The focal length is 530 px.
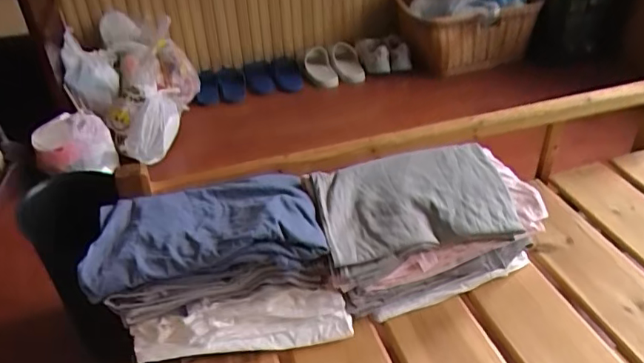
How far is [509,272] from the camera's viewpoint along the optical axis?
0.758 m

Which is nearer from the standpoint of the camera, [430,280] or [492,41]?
[430,280]

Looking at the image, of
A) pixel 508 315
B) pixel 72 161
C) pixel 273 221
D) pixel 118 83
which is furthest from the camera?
pixel 118 83

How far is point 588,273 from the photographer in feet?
2.526

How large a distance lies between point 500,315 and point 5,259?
1.275 m

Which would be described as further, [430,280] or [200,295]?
[430,280]

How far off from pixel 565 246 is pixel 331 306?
15.72 inches

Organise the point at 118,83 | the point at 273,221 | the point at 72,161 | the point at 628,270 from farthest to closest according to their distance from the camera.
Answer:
1. the point at 118,83
2. the point at 72,161
3. the point at 628,270
4. the point at 273,221

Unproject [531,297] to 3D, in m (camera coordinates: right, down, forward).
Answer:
(0.282, 0.156, 0.721)

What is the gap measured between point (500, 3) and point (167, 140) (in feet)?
4.908

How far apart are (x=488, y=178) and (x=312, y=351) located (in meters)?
0.317

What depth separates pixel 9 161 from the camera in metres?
1.564

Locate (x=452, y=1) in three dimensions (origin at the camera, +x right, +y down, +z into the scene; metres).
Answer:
(0.560, -0.770, 2.294)

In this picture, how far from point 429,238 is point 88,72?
56.61 inches

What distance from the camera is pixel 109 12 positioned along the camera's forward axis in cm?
203.8

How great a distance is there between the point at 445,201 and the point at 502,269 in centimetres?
14.3

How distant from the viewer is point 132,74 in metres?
1.922

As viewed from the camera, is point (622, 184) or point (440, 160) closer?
point (440, 160)

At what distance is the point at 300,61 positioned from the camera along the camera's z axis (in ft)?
7.488

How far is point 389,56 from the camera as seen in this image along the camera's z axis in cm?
221.3

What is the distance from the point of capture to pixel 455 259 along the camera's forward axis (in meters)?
0.690

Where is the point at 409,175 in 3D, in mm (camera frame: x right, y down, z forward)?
(120, -9, 729)

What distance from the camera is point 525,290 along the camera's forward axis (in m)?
0.732
